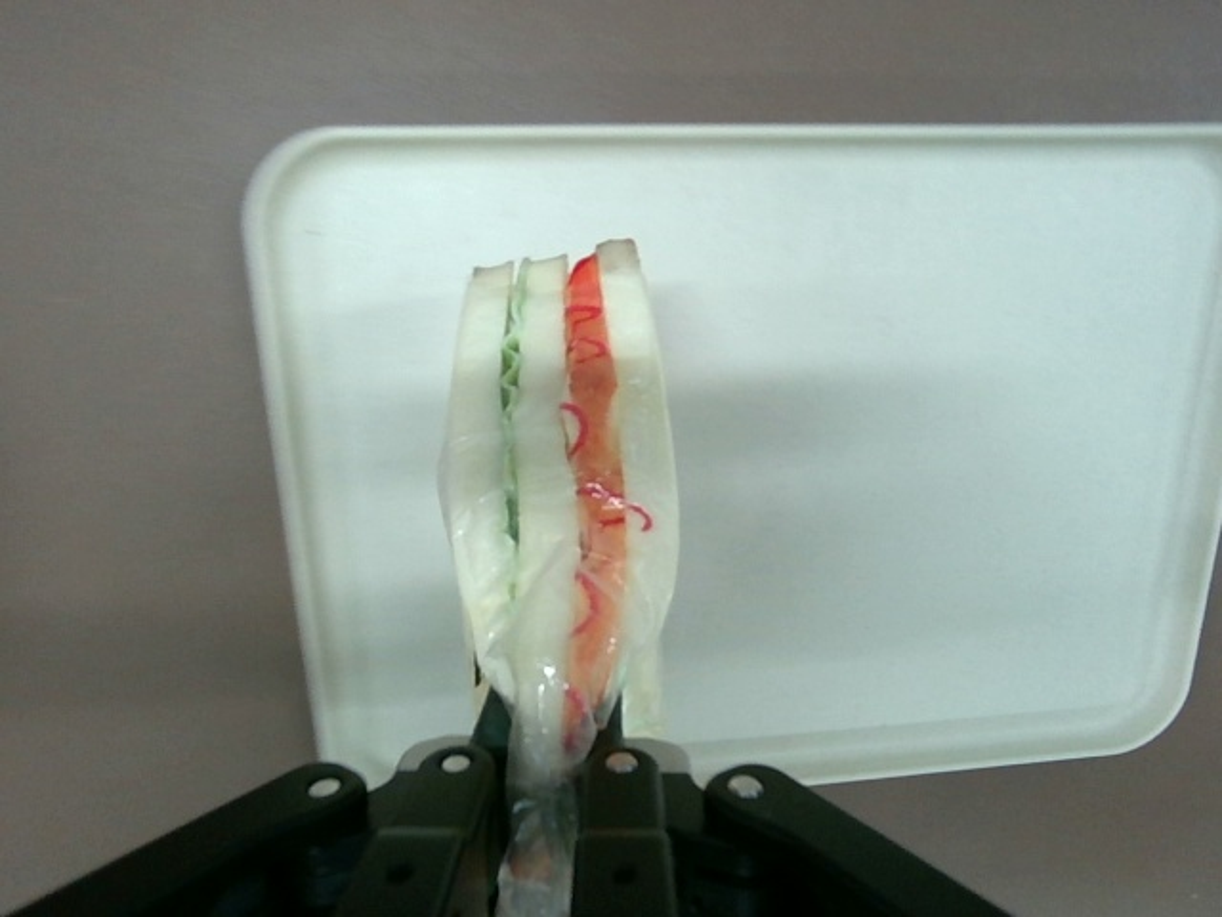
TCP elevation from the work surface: 13.3 cm
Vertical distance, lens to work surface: 27.9 cm
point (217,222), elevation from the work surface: 0.0 cm
